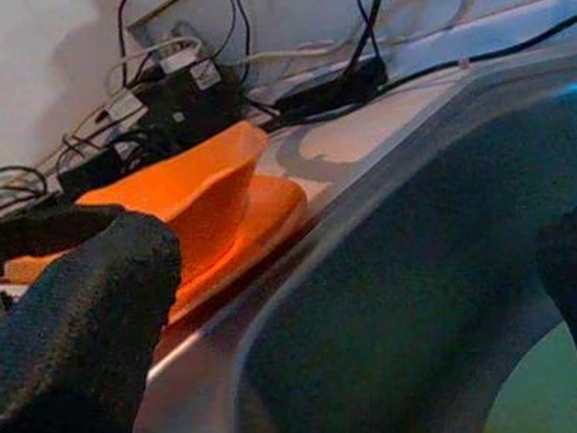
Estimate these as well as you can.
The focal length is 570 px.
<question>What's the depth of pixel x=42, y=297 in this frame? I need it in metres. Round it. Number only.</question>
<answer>0.07</answer>
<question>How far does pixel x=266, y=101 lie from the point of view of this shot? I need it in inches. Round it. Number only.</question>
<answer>31</answer>
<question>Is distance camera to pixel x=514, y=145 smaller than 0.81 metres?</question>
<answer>Yep</answer>
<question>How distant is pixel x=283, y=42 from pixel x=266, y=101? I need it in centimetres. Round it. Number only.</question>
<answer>10</answer>
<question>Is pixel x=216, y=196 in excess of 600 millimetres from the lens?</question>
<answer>Nope</answer>
